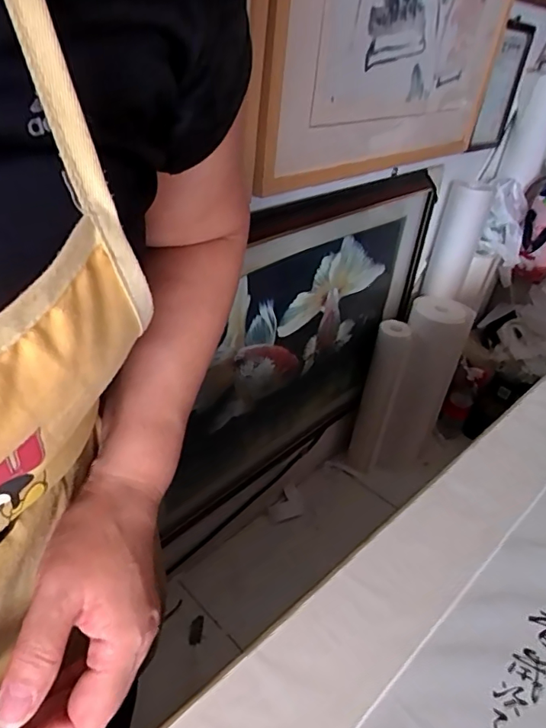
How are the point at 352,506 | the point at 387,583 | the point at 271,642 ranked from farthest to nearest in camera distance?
1. the point at 352,506
2. the point at 387,583
3. the point at 271,642

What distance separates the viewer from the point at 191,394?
0.331 m

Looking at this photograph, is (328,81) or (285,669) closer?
(285,669)

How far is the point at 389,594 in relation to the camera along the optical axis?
1.078 feet

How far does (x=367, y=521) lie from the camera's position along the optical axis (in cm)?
155.0

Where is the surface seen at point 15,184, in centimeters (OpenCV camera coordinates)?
(-7.1, -4.9, 13.7)

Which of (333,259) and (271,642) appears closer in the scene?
(271,642)

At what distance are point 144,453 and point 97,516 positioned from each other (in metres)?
0.045

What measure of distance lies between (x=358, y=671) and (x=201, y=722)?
91mm

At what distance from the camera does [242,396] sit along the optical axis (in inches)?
40.74

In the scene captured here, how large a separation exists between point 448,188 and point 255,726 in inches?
56.74

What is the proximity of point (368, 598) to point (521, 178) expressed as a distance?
1.703 meters

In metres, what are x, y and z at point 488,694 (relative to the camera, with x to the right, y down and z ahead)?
(0.124, 0.190, 0.285)

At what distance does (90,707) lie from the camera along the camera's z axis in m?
0.234

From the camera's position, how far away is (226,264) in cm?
35.2

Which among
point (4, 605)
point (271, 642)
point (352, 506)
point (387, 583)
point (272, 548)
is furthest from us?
point (352, 506)

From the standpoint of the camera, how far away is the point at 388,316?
1.437 m

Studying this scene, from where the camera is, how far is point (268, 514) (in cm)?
140.0

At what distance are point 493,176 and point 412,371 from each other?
28.78 inches

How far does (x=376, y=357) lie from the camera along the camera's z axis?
56.65 inches

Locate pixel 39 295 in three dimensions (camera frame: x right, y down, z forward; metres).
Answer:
(-0.063, -0.018, 0.132)

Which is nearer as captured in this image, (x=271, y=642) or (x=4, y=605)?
(x=4, y=605)

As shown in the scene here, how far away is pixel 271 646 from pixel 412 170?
1.138 m
